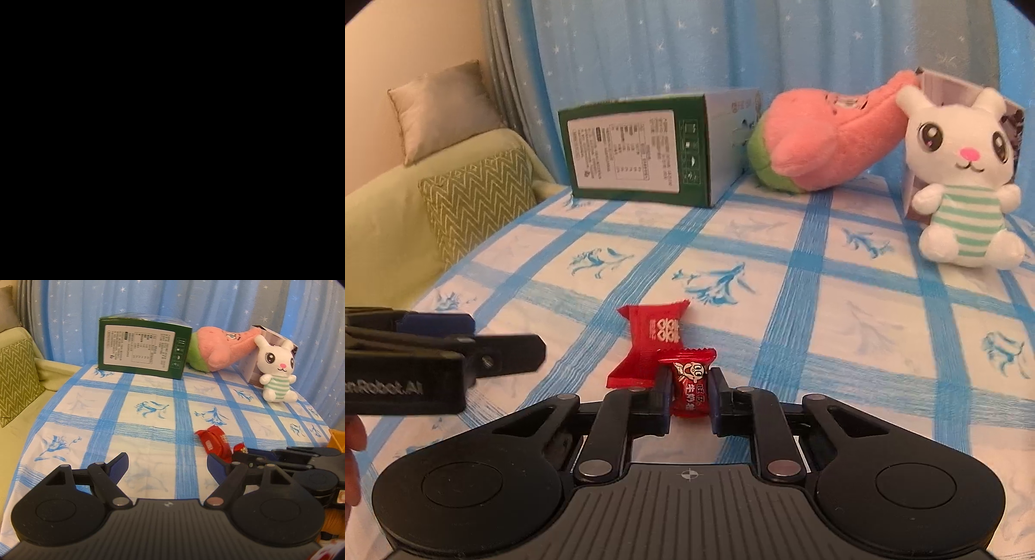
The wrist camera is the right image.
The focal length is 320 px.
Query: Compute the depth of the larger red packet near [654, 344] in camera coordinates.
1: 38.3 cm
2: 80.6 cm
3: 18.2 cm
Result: 3
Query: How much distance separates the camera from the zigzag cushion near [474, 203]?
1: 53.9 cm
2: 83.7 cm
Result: 2
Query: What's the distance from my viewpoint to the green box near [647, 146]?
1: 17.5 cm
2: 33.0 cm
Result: 2
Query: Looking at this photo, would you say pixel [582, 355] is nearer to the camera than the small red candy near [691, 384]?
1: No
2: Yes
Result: 1
